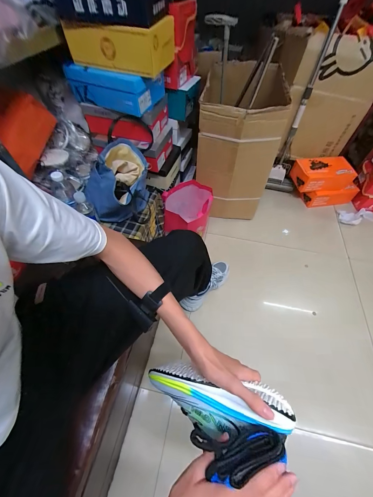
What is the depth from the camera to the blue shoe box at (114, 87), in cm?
81.5
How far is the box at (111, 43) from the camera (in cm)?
70.7
